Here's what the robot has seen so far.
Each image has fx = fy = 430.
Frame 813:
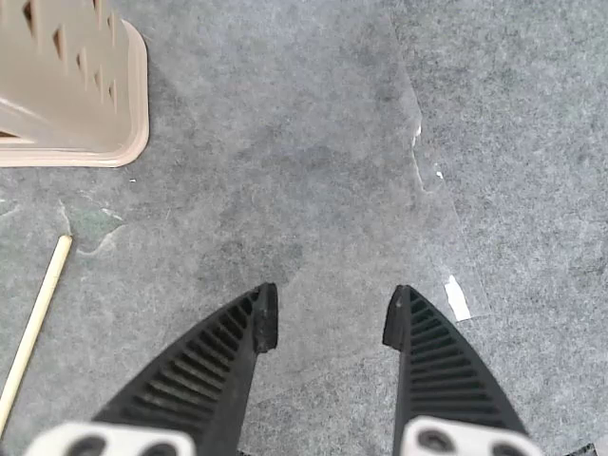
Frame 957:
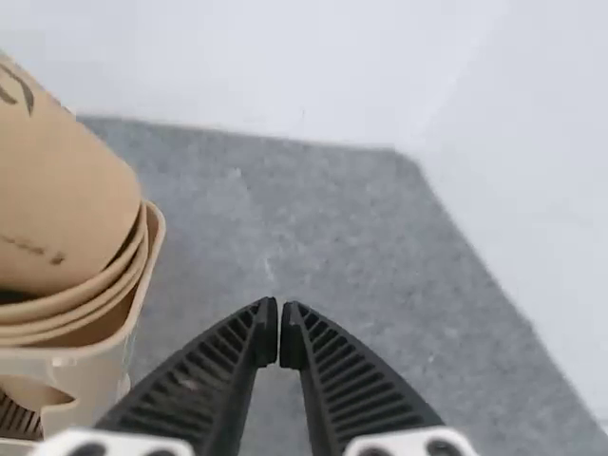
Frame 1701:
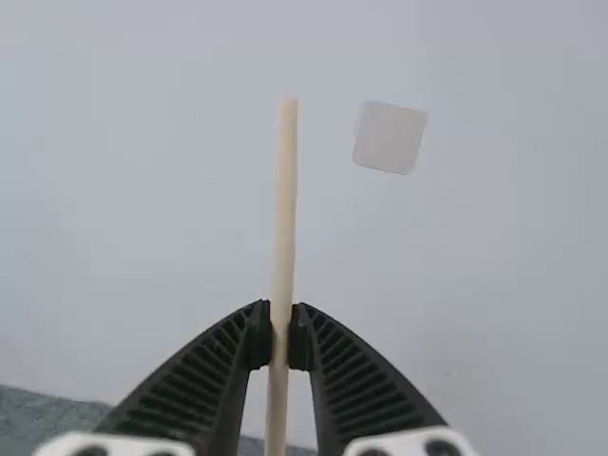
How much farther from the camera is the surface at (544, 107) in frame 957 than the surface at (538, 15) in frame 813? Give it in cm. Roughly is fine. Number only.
25
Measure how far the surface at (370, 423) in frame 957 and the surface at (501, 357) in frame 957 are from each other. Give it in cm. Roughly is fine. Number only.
40
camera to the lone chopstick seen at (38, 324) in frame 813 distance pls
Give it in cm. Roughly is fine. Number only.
21
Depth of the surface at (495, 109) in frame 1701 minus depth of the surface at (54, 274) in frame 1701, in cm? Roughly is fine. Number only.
-11
